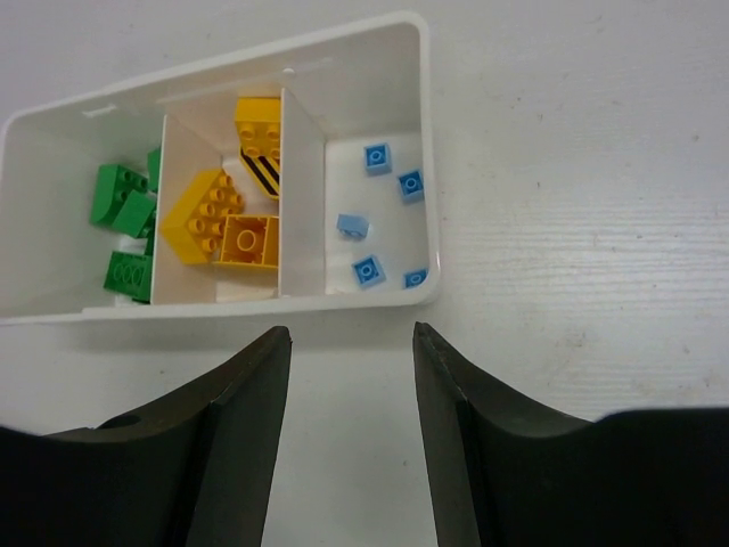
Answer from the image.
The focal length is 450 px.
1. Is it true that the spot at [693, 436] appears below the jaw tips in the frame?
yes
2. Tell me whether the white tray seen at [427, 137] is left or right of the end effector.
right
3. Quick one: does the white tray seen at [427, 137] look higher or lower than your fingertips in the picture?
higher
